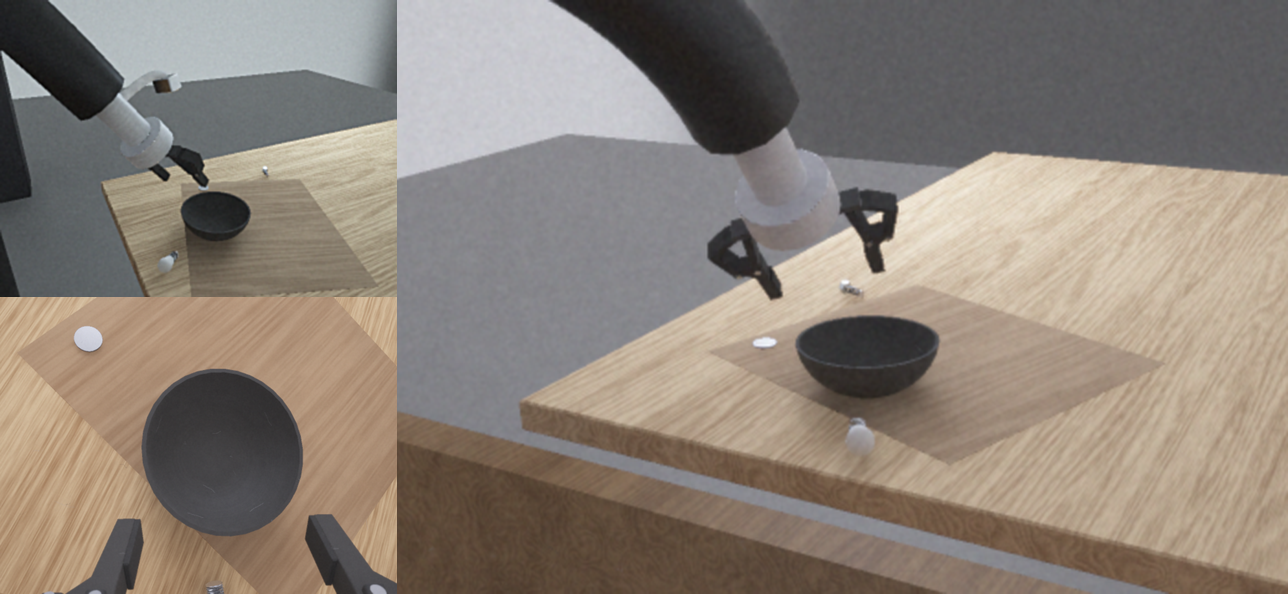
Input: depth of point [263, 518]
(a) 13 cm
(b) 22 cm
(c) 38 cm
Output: b
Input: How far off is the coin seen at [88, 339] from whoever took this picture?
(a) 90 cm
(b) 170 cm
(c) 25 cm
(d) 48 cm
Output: c
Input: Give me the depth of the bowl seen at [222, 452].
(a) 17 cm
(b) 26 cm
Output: b
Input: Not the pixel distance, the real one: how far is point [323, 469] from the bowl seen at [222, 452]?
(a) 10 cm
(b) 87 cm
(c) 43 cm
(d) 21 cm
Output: a
